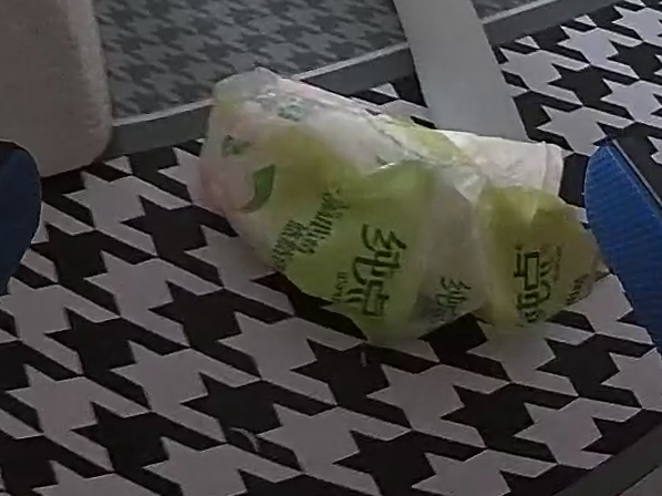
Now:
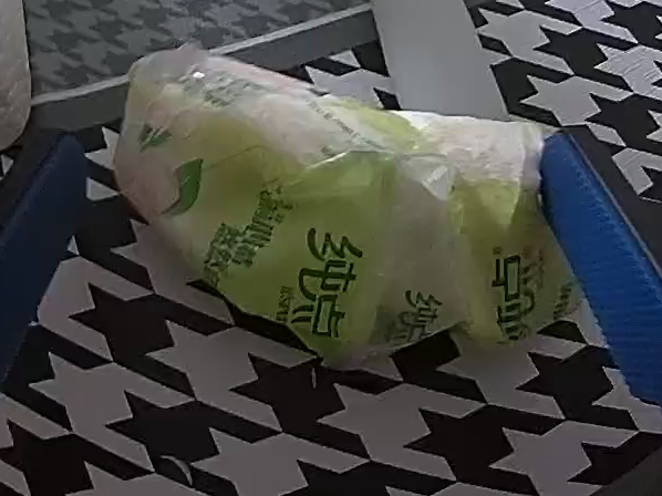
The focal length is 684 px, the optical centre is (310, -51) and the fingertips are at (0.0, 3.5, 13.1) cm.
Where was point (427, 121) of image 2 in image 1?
[464, 138]
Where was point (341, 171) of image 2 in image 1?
[392, 176]
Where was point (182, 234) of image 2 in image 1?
[256, 227]
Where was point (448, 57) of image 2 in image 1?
[476, 88]
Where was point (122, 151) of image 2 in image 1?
[206, 159]
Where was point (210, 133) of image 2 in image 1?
[283, 143]
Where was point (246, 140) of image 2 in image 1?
[313, 148]
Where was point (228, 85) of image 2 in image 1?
[298, 104]
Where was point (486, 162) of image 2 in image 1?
[513, 172]
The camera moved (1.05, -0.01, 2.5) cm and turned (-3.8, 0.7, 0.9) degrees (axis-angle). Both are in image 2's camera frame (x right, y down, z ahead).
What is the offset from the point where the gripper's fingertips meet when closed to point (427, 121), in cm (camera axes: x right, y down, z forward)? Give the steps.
Same point in image 1: (464, 138)
Lens distortion: too large to triangulate
Depth ≈ 12.0 cm
Right of the camera = (x − centre x) × depth / focal length = (427 − 310) × 12.0 / 684 = 2.1 cm
Down from the camera = (y − centre y) × depth / focal length = (121 − (-51)) × 12.0 / 684 = 3.0 cm
From the fingertips = (right, down, depth) − fingertips = (2.1, 3.0, 12.0) − (0.0, 3.5, 13.1) = (2.1, -0.5, -1.1) cm
Between the fingers? maybe
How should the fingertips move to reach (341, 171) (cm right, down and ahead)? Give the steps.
Same point in image 1: (392, 176)
Lens distortion: small
Without the rotation = (392, 176) rotated by (3.8, -0.7, -0.9) degrees = (385, 125)
Disparity in y = 125 − 171 = -46 px
Pixels from centre = 125 − (-51) = 176 px
Depth = (focal length × move down − pixels from centre × move ahead) / disparity = (684 × (-0.01) − 176 × 2.5) / (-46) = (-6.84 − 440) / (-46) = -446.84 / (-46) = 9.7 cm
Right of the camera ≈ 0.5 cm
Down from the camera ≈ 3.3 cm
From the fingertips = (right, down, depth) − fingertips = (0.5, 3.3, 9.7) − (0.0, 3.5, 13.1) = (0.5, -0.2, -3.4) cm
Between the fingers? maybe
